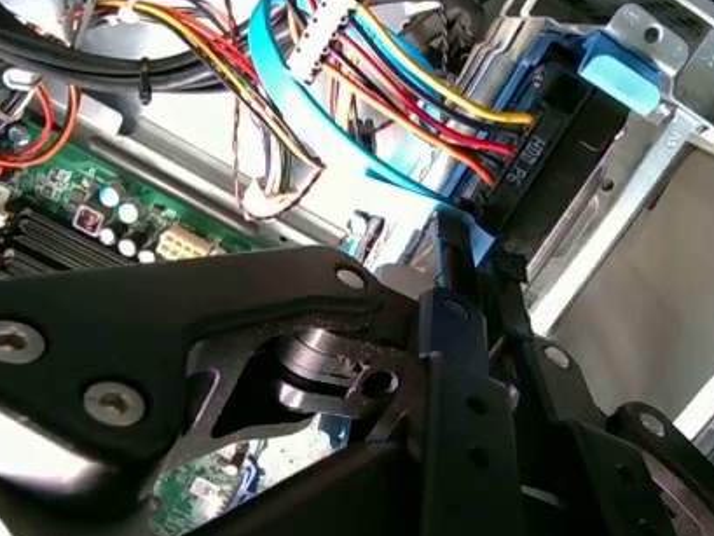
The spot at <575, 440> and the spot at <119, 116> differ in depth, and the closer of them is the spot at <575, 440>.
A straight line from the spot at <210, 334> to the spot at <686, 444> would be 3 in long.
As for the spot at <569, 290> and the spot at <686, 444>, the farther away is the spot at <569, 290>.
The distance from the spot at <318, 501> to the spot at <119, 116> is 10 in.
The actual distance between the spot at <569, 290> and the spot at <575, 440> is close to 3 in.
From where the picture was taken, the spot at <540, 512> is about 3 in away.
The camera is separated from the spot at <210, 334> by 3 in.
By my estimate, the spot at <318, 501> is 3 in from the camera.
